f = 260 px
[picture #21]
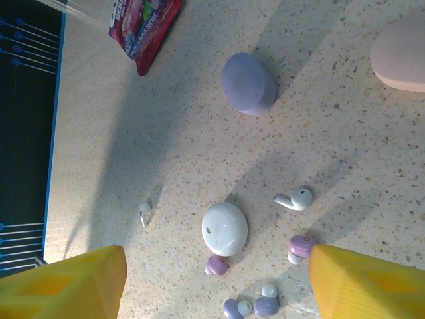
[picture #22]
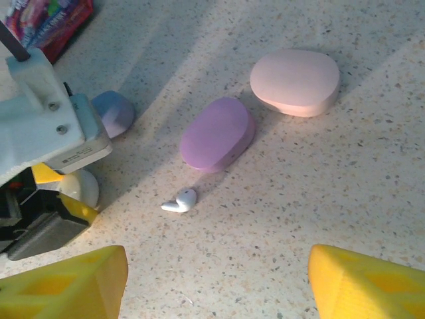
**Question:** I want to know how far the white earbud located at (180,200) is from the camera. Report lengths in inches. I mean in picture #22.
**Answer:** about 8.0 inches

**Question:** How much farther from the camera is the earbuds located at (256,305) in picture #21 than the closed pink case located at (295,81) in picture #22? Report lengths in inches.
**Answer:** 1.8 inches

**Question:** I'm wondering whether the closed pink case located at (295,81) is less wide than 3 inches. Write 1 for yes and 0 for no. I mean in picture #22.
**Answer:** 1

